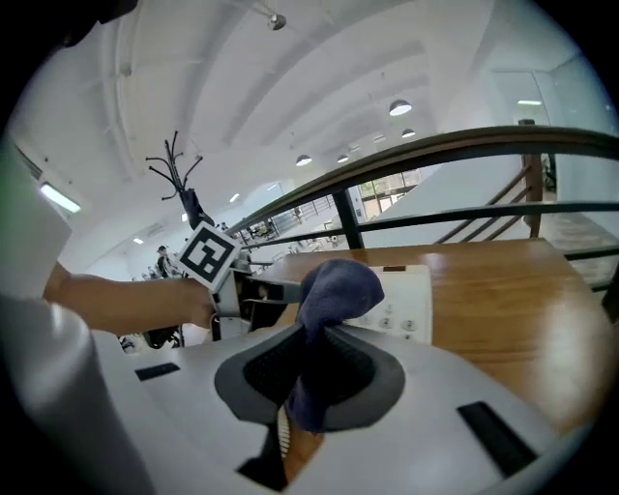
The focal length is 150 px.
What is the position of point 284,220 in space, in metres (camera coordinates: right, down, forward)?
(-1.081, -1.332, 6.126)

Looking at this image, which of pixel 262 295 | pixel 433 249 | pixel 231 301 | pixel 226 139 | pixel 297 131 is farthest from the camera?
pixel 297 131

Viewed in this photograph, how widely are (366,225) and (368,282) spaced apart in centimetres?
47.9

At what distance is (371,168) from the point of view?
15.87 inches

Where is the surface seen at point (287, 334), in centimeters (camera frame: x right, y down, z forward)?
(-1.4, 5.2, 8.4)

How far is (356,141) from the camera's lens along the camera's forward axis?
5816 mm

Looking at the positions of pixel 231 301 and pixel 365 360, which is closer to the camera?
pixel 365 360

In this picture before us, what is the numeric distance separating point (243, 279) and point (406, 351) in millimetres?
177

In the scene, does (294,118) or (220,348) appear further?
(294,118)

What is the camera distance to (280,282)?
0.614 feet

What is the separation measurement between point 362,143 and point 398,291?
7920 millimetres

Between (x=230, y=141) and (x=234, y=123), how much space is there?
32.79 inches

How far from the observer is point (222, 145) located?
385.2 centimetres

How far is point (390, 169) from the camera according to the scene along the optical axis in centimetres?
37.7

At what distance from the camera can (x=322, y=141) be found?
5.696m

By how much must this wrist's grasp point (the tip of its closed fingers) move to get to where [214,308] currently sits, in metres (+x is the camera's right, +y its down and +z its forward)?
(-0.126, 0.026, 0.068)

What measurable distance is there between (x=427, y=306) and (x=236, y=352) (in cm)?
21.6

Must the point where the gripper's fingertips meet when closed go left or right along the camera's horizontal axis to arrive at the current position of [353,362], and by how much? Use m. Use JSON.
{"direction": "right", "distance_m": 0.031}

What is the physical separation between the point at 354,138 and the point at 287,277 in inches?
305.39

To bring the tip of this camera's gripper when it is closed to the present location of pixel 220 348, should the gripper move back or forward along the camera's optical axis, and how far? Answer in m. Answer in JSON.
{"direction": "back", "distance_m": 0.046}

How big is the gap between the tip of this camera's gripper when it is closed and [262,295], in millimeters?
93

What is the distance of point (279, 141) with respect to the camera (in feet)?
16.538

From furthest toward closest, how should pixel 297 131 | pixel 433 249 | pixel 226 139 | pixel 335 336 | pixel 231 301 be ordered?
1. pixel 297 131
2. pixel 226 139
3. pixel 433 249
4. pixel 231 301
5. pixel 335 336

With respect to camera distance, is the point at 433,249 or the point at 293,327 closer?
the point at 293,327

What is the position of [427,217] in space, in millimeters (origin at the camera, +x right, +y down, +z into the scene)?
(380, -113, 391)

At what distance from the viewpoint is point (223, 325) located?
6.30 inches

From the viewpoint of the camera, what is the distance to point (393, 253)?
0.401 meters
